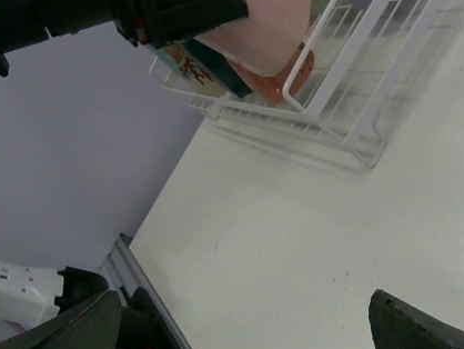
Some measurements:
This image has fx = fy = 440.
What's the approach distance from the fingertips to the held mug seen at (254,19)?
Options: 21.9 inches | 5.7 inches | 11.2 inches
11.2 inches
